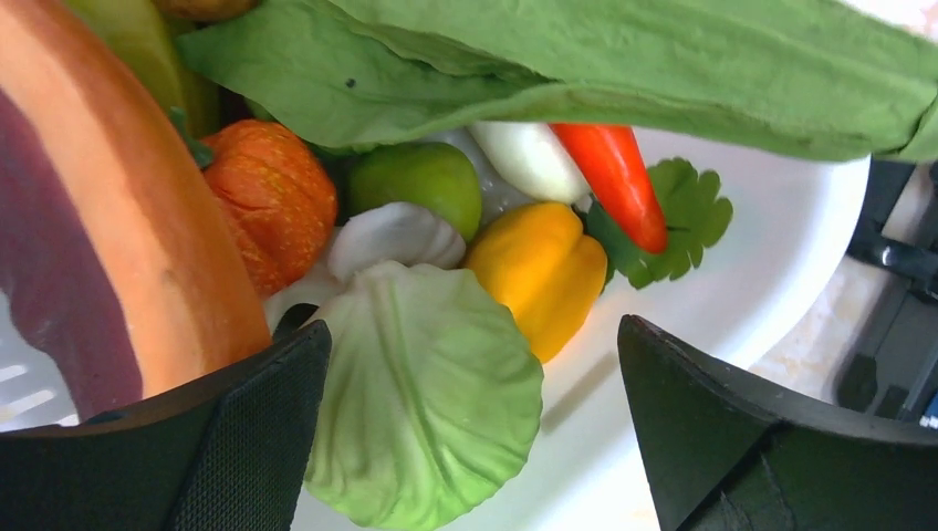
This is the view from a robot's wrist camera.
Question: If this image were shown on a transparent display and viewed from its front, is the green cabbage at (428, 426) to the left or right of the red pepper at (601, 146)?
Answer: left

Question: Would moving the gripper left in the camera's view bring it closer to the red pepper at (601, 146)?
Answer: no

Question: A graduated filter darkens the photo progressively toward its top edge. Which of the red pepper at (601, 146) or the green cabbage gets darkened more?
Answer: the red pepper

